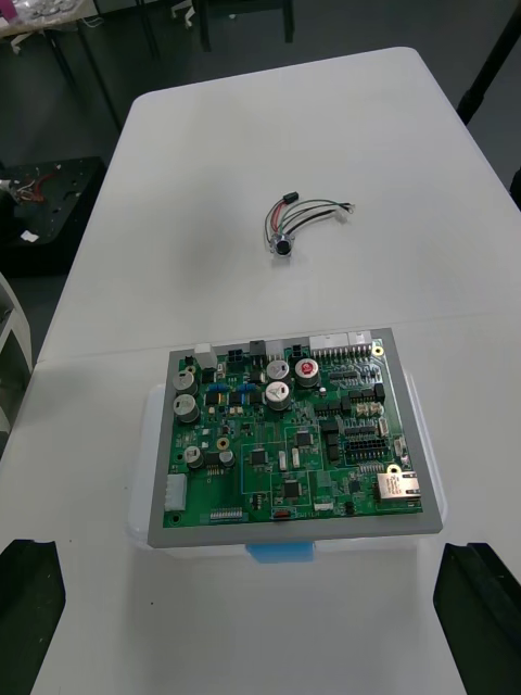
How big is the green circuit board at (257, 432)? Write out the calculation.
True span ~ 16.9 cm
Endpoints: (171, 437), (401, 425)
Apparent span = sqrt((401 - 171)**2 + (437 - 425)**2) = 230 px
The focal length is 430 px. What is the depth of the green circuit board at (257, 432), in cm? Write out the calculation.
Depth = focal length * true span / apparent span = 430 * 16.9 / 230 = 31.6 cm
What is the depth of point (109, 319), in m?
0.624
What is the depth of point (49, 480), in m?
0.479
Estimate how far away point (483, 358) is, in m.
0.486
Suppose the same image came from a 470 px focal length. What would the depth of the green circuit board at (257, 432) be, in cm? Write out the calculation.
Depth = focal length * true span / apparent span = 470 * 16.9 / 230 = 34.5 cm
